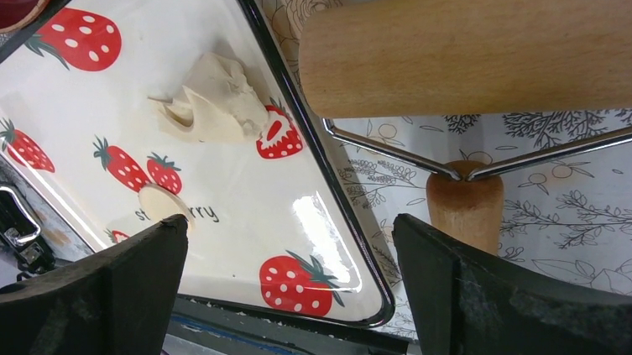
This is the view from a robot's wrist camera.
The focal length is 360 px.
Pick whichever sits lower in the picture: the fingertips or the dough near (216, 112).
The fingertips are lower in the picture.

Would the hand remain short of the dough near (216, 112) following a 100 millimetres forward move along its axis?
nope

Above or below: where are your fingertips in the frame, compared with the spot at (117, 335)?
In the frame, the fingertips are above the spot at (117, 335).

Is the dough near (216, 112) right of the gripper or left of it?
It's left for the dough near (216, 112).

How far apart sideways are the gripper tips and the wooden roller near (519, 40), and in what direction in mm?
Approximately 59 millimetres to the right.

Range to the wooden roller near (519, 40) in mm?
Maybe 91 millimetres.

